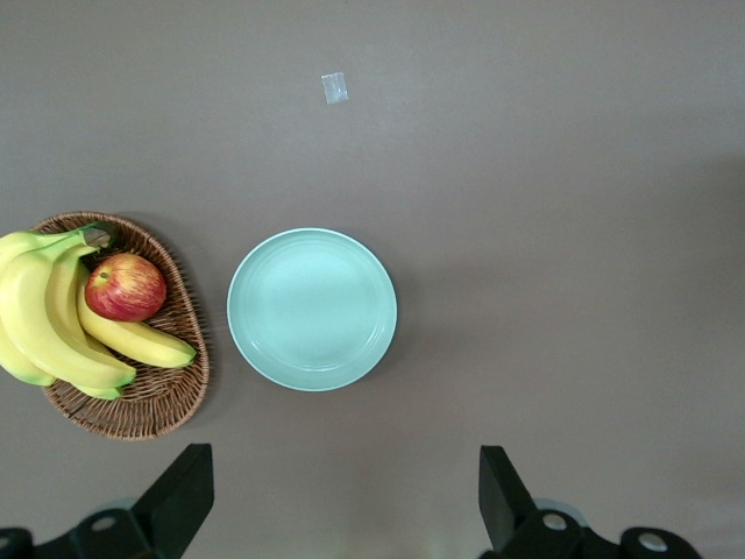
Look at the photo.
Q1. Taking the red-yellow apple as the fixed target, in which direction, right or left, must the plate seen at (311, 297) travel within the frame? Format: JSON
A1. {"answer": "left"}

Q2. Given a maximum fingertip travel of 30 centimeters, is the small pale scrap within reach of the gripper? Format: JSON
A2. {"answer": false}

Q3. The red-yellow apple doesn't move. Which direction in the frame, up or down, does the small pale scrap have to travel to reach it? Format: JSON
A3. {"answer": "down"}

Q4. If someone slid the plate seen at (311, 297) over to the small pale scrap, would it travel up or down in the frame? Format: JSON
A4. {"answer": "up"}

